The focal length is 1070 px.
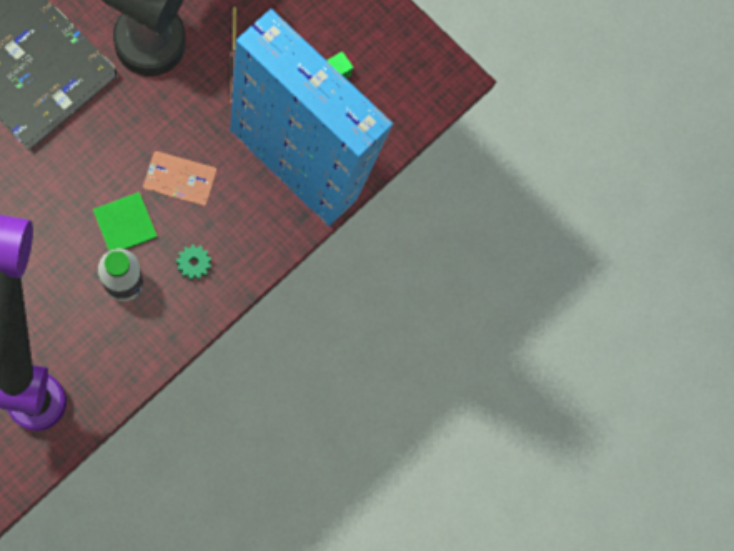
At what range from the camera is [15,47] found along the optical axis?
4.477 ft

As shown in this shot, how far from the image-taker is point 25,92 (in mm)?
1353

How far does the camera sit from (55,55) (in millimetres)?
1370

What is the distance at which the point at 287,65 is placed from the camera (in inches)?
44.98

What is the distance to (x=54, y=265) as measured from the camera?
52.55 inches

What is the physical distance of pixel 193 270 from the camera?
1.34 m

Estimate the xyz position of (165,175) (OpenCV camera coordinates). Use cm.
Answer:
(-26.4, -13.2, 138.2)

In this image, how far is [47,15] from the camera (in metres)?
1.38

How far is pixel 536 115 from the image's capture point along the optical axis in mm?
2207

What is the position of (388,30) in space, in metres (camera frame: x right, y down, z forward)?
(0.029, -0.337, 1.476)

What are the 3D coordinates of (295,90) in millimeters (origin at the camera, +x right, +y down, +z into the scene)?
(-77, -198, 1138)

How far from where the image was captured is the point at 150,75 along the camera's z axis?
1404 millimetres
